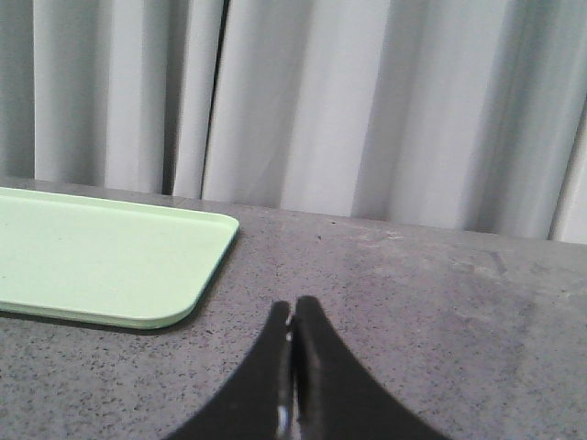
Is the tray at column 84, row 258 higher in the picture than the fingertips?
Yes
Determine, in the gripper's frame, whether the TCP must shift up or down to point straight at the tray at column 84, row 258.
Down
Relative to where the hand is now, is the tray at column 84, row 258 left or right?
Left
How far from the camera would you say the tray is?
About 43.2 centimetres
